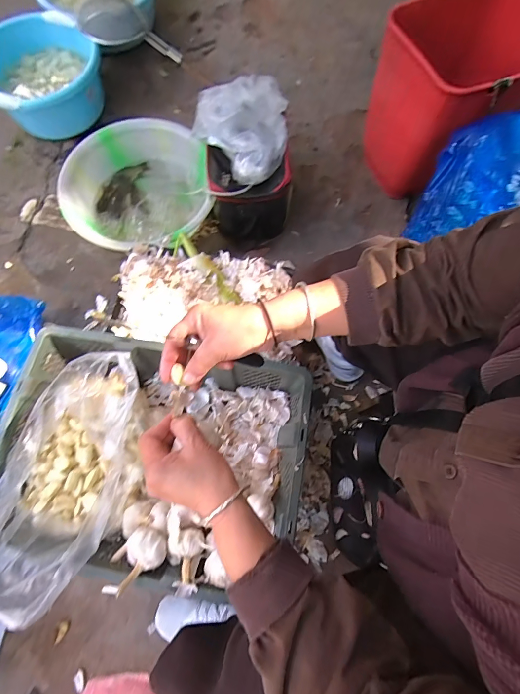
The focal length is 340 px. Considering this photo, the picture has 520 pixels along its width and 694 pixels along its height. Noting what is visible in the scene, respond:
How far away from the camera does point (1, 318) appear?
33.20 inches

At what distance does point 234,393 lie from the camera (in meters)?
0.654

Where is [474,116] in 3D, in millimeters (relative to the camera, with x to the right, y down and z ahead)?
(459, -493, 723)

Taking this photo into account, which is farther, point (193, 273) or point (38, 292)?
point (38, 292)

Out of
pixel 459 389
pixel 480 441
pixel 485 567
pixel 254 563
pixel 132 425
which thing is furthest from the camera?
pixel 132 425

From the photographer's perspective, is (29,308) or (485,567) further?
(29,308)

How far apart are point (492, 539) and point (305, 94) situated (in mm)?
1508

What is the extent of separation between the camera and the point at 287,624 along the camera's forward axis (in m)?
0.266

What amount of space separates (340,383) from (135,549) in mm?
544

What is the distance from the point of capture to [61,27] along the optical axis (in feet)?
3.222

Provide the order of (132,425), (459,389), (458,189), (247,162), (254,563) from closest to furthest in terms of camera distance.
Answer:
(254,563), (459,389), (132,425), (458,189), (247,162)

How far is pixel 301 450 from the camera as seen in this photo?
52.2 centimetres

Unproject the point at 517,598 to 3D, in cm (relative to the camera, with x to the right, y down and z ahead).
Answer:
(13.4, 13.1, 17.6)

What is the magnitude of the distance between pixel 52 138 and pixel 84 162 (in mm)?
299

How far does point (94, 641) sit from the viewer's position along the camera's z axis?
0.660 meters

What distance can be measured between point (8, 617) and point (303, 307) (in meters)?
0.500

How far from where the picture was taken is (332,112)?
1255 mm

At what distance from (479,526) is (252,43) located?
61.29 inches

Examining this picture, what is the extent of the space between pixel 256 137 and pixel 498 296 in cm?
67.9

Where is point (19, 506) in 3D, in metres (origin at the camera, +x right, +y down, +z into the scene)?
(-0.384, 0.254, 0.540)

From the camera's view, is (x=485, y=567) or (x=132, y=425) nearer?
(x=485, y=567)

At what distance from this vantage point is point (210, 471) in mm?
313

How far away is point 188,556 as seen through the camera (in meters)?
0.491
